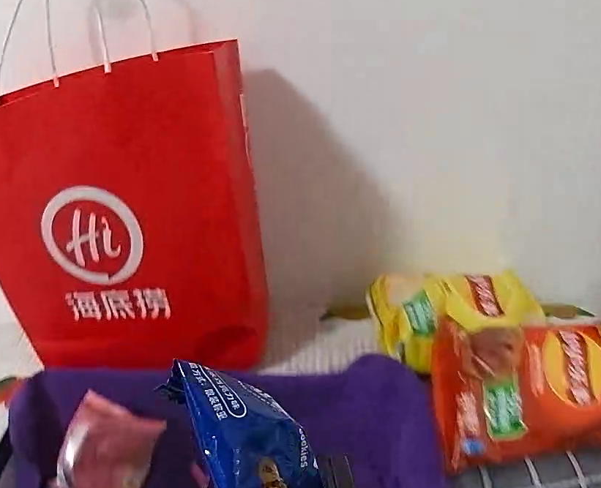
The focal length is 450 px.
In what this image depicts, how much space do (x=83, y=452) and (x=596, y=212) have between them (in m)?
0.56

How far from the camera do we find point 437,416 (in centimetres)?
29.8

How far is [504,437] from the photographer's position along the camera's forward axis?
27.8 cm

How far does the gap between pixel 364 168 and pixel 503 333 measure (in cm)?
19.8

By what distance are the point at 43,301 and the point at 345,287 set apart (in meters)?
0.30

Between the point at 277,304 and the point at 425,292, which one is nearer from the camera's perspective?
the point at 425,292

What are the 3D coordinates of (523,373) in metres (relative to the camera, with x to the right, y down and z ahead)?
(0.167, 0.088, 0.296)

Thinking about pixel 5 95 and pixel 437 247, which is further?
pixel 437 247

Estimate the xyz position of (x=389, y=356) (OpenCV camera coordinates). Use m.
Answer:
(0.073, 0.089, 0.352)

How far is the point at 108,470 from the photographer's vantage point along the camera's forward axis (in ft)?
0.86

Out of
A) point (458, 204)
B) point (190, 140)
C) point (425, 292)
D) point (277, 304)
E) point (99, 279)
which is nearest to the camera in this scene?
point (190, 140)

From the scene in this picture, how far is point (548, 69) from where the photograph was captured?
14.67 inches

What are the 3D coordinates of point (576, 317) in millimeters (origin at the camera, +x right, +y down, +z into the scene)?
(319, 66, 446)

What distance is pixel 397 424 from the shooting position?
292mm

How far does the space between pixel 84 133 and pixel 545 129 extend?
41.1 cm

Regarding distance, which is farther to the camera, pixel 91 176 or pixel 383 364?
pixel 383 364

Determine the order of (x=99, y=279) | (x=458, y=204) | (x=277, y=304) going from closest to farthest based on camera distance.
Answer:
(x=99, y=279)
(x=458, y=204)
(x=277, y=304)

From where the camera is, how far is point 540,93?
1.266 ft

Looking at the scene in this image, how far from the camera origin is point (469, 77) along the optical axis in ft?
1.25

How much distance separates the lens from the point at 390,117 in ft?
1.32

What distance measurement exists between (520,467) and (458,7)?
15.24 inches

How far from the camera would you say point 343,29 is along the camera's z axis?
36.3cm

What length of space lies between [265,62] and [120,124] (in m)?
0.16
